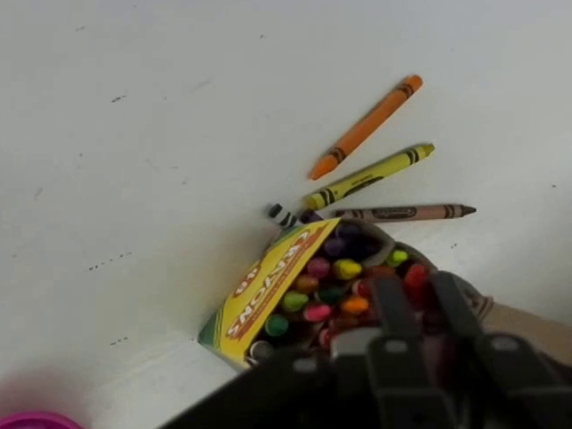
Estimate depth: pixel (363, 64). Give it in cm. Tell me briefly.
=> Approximately 37.7 cm.
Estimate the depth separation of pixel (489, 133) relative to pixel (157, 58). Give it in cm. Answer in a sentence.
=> Pixel (489, 133) sits 6.3 cm further back.
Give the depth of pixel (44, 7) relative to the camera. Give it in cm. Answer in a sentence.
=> I'd estimate 32.3 cm.
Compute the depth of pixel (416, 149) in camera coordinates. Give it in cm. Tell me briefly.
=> Roughly 37.7 cm.
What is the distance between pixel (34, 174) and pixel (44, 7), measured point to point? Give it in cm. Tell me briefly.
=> About 8.2 cm, straight-line.
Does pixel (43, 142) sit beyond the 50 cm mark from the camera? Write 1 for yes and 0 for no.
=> 0
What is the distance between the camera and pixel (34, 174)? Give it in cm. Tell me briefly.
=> Approximately 31.4 cm.
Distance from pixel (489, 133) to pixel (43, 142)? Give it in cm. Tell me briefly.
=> ~25.7 cm
